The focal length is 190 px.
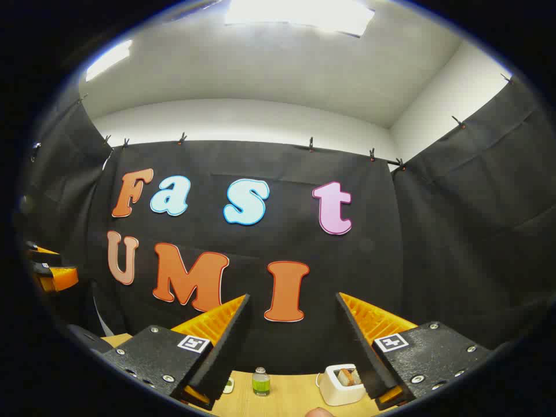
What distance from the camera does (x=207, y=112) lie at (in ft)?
6.974

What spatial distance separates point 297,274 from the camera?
27.70 inches

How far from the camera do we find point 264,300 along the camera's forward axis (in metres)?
0.658

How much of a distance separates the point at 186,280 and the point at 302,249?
0.522 meters

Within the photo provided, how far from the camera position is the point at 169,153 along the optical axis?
905mm

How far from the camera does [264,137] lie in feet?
6.719

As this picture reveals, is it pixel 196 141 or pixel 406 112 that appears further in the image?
pixel 406 112

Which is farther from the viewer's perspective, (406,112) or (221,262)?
(406,112)

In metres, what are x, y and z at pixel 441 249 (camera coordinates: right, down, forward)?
(0.711, 0.204, 0.556)

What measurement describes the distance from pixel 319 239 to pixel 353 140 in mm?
2052

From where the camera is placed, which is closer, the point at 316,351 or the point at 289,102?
the point at 316,351

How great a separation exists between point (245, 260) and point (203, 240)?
204 mm

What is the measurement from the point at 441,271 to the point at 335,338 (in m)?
0.569

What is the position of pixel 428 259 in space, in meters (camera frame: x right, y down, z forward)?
(0.674, 0.261, 0.600)

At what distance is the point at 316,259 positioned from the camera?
0.732 metres

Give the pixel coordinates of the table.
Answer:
(292, 399)

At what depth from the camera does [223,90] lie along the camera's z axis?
2.152 metres

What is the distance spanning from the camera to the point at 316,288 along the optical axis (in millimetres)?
683
